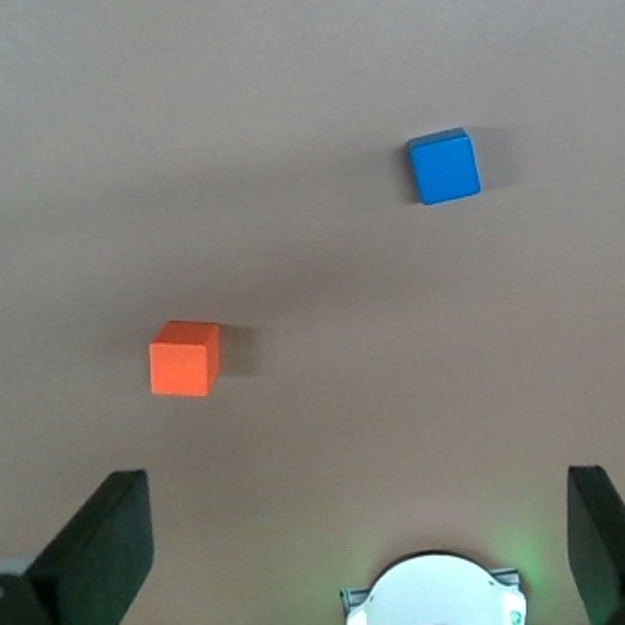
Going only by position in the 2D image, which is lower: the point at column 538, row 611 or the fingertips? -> the point at column 538, row 611
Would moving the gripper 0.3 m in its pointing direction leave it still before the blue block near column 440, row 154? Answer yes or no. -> yes
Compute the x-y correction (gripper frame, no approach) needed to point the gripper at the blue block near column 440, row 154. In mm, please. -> 43 mm right, 65 mm up
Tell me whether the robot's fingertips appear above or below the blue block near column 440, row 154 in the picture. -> below
